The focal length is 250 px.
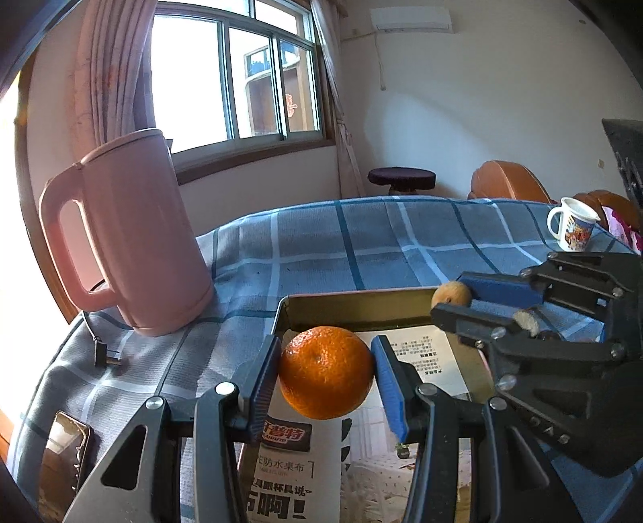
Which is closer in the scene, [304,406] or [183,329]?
[304,406]

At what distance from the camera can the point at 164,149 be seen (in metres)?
0.208

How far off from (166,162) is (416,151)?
2.515m

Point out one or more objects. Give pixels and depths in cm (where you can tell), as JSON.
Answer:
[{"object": "kettle", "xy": [129, 237], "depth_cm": 19.4}, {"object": "phone", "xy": [64, 459]}, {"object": "mug", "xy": [573, 229]}, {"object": "tray", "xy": [354, 308], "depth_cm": 21.9}, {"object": "table", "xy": [362, 250], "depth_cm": 34.4}, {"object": "stool", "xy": [402, 179], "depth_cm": 187.4}]

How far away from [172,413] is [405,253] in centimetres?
32.9

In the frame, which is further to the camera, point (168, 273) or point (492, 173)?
point (492, 173)

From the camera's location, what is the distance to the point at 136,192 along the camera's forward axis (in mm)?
185

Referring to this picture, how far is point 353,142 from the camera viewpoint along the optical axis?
2.372 m

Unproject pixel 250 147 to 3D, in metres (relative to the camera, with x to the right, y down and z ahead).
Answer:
(-0.448, -0.794, 1.316)

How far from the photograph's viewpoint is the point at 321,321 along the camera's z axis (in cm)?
23.0

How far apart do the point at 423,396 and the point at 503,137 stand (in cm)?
268.4

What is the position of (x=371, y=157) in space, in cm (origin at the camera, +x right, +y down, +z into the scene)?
(51.4, -128.2, 238.3)

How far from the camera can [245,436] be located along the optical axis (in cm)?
6.2

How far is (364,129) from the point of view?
2238 millimetres

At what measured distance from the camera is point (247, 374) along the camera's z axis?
0.086 m

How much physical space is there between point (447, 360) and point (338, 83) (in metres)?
2.461

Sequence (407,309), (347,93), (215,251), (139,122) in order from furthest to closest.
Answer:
(347,93) > (139,122) > (215,251) > (407,309)

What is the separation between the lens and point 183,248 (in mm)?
254
